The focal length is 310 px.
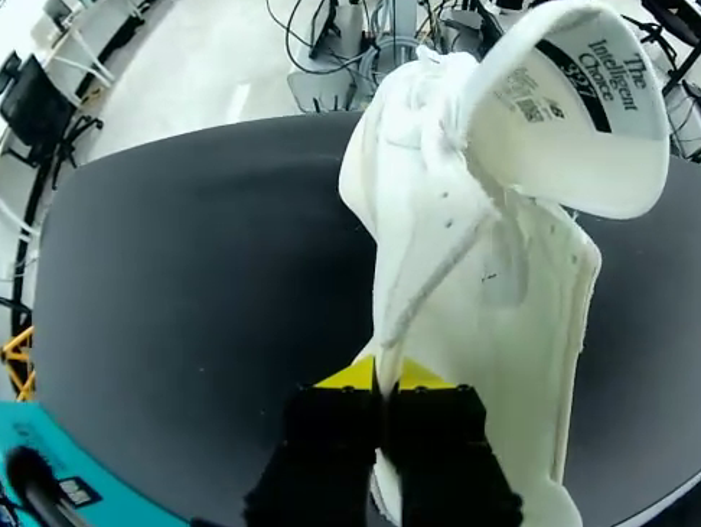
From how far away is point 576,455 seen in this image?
15.5cm

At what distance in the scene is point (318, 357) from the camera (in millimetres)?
206

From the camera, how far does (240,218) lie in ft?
0.791

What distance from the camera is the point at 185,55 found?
1.509 meters

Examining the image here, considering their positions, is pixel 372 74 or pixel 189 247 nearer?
pixel 189 247

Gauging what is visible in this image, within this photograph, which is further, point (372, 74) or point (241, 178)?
point (372, 74)

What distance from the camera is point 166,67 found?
4.997ft

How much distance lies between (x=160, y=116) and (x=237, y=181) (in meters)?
1.719

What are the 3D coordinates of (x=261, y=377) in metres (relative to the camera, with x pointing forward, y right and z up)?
(0.210, -0.067, -0.085)

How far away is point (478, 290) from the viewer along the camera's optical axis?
0.167 meters

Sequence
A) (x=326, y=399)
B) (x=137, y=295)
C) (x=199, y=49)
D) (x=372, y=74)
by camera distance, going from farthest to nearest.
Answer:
(x=199, y=49), (x=372, y=74), (x=137, y=295), (x=326, y=399)

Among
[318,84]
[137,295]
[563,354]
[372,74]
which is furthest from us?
[372,74]

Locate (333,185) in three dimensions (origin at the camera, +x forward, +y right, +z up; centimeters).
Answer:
(23.3, -1.4, 6.1)

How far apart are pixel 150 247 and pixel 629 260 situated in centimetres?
44.3

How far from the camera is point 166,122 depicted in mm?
1356

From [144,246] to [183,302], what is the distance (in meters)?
0.083

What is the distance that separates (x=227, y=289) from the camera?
0.229m

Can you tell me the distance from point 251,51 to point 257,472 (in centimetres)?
188.2

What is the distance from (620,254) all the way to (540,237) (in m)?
0.117

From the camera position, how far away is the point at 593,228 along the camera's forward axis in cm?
19.1

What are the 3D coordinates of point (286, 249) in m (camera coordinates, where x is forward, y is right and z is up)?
(0.228, -0.049, 0.011)

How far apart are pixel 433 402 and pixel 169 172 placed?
318 mm

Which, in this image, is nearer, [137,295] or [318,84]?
[137,295]
